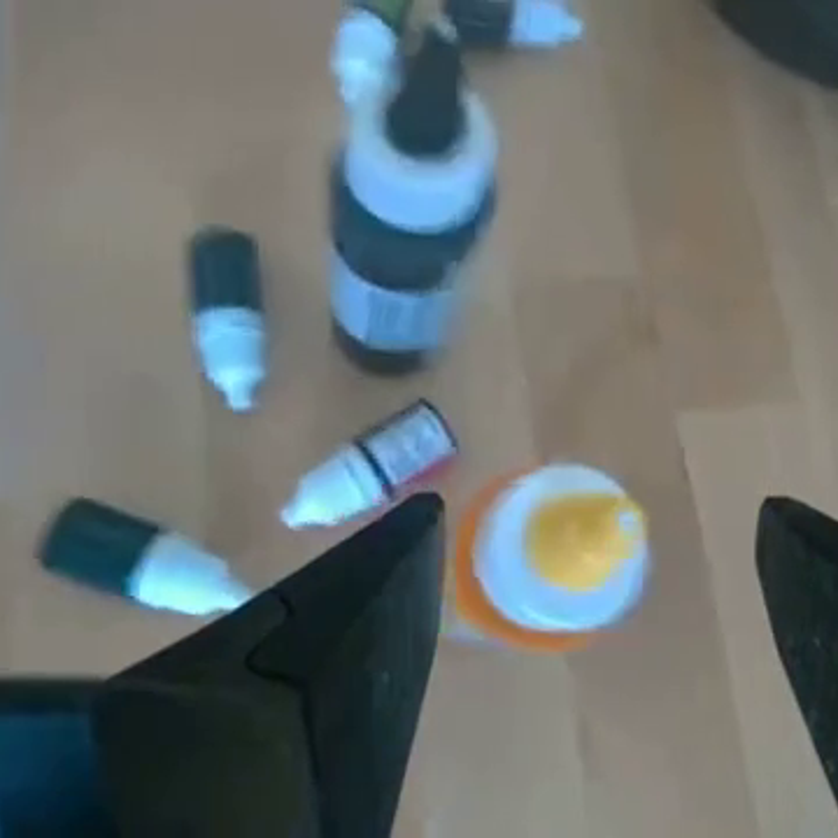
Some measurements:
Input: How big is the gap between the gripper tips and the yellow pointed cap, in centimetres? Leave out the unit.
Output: 0.5
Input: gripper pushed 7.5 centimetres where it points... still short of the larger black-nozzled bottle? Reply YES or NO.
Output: NO
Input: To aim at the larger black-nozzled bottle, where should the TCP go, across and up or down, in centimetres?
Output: left 3.1, up 5.1
